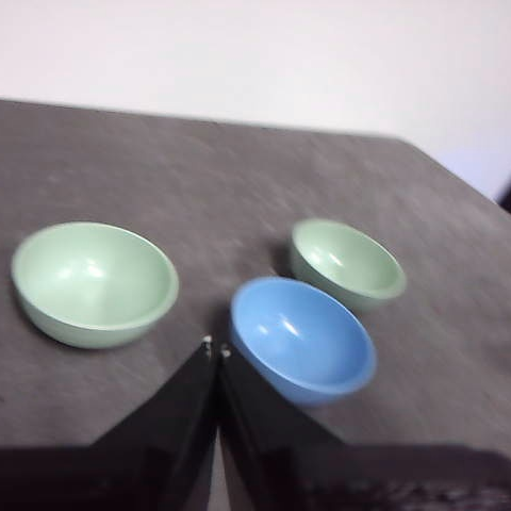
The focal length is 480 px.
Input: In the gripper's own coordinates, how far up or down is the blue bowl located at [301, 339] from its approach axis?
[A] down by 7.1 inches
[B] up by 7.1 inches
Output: A
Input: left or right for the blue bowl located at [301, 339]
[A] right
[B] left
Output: A
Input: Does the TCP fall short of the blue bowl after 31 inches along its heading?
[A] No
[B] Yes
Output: A
